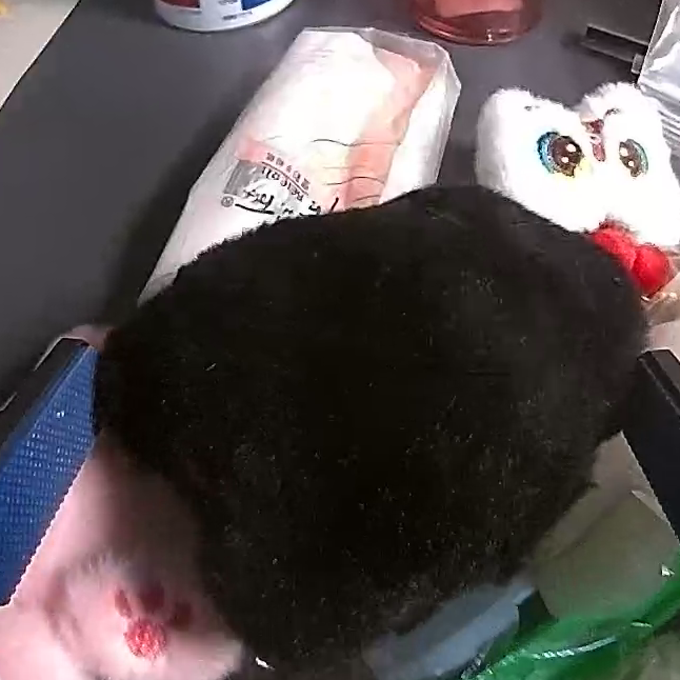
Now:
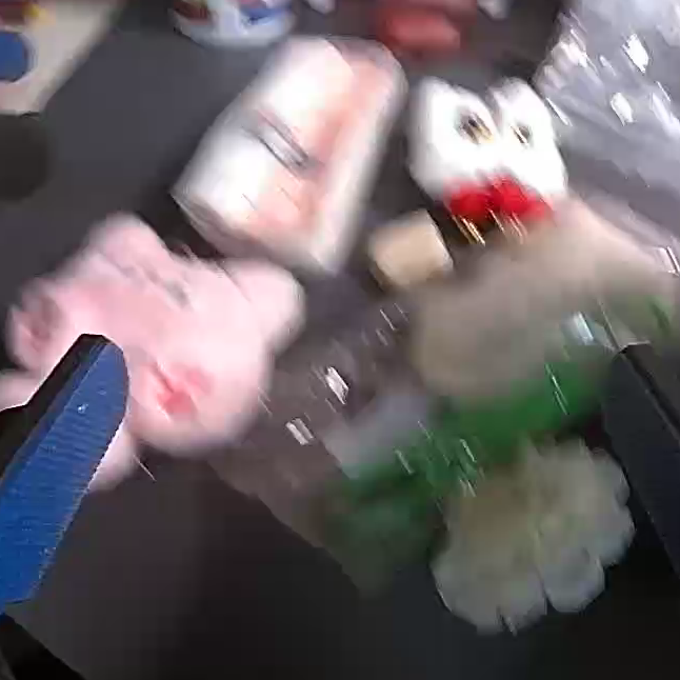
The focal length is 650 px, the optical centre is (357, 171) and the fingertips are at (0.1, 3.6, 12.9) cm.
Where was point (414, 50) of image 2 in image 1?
[463, 24]
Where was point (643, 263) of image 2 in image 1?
out of view
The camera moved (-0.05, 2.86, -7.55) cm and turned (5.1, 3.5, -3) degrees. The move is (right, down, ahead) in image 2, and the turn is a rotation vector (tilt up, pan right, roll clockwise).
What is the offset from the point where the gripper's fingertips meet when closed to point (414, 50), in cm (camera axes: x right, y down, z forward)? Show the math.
Same point in image 1: (463, 24)
Lens distortion: small
Corrected for the turn = (463, 24) rotated by (-5.1, -3.5, 3) degrees = (427, 89)
Parallax in y = 89 - 50 = 39 px
Pixels from centre = 89 - 171 = -82 px
Depth = (focal length * move down - pixels from centre * move ahead) / parallax = (650 * 2.86 - (-82) * (-7.55)) / 39 = (1859 - 619.1) / 39 = 1239.9 / 39 = 31.8 cm
Right of the camera = (x - centre x) * depth / focal length = (414 - 357) * 31.8 / 650 = 2.8 cm
Down from the camera = (y - centre y) * depth / focal length = (50 - 171) * 31.8 / 650 = -5.9 cm
From the fingertips = (right, down, depth) - fingertips = (2.8, -5.9, 31.8) - (0.1, 3.6, 12.9) = (2.7, -9.5, 18.9) cm
Between the fingers? no
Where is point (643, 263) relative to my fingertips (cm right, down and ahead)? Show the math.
Same point in image 1: out of view, so can't triangulate
Estimated depth: about 19.6 cm
Right of the camera: about 9.4 cm
Down from the camera: about 3.0 cm
From the fingertips = (right, down, depth) - fingertips = (9.4, 3.0, 19.6) - (0.1, 3.6, 12.9) = (9.3, -0.6, 6.7) cm
Between the fingers? no
